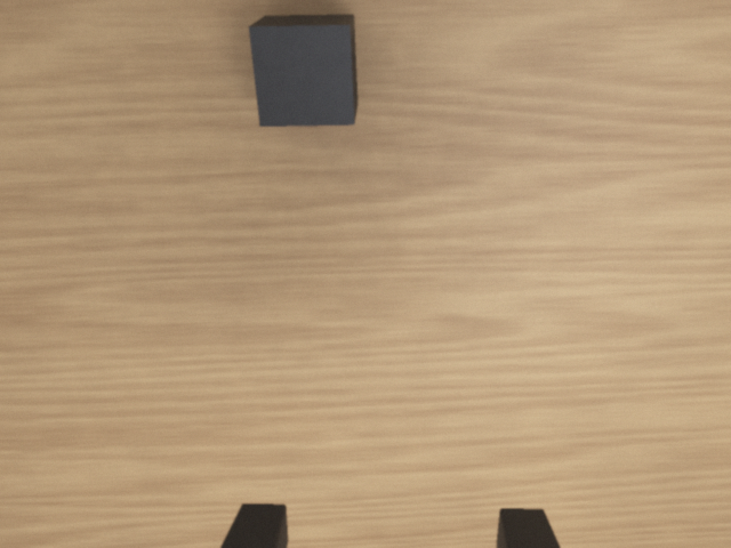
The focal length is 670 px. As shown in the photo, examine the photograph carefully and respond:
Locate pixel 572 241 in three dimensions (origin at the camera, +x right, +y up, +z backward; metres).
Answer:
(0.067, 0.011, -0.213)

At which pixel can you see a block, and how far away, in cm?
[305,70], 16.8 cm

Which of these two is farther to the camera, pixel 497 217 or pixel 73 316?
pixel 73 316

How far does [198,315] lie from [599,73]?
5.83 inches

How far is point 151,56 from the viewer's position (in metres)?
0.192

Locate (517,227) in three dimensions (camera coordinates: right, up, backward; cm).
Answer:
(4.9, 1.5, -21.2)

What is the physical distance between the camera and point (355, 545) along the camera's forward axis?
0.278m

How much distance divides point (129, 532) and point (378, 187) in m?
0.178

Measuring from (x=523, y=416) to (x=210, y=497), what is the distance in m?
0.126

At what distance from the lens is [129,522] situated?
27.4 cm

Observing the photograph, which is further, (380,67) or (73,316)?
(73,316)

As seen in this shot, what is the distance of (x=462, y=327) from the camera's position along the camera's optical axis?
229mm

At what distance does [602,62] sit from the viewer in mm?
188

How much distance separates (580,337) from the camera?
0.753 ft

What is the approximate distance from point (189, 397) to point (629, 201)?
16.6 cm

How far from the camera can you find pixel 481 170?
0.203 meters

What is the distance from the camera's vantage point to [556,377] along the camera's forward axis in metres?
0.237
